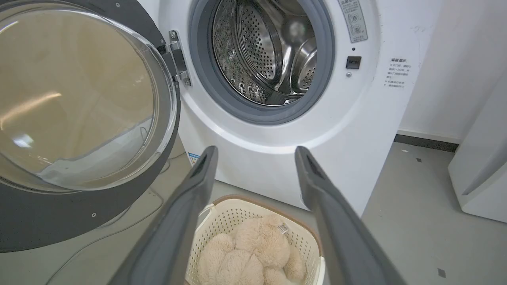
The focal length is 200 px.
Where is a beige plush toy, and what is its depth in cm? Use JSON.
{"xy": [247, 256], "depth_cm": 43.5}
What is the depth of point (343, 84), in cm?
36.8
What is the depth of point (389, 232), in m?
0.56
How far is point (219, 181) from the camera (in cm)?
77.6
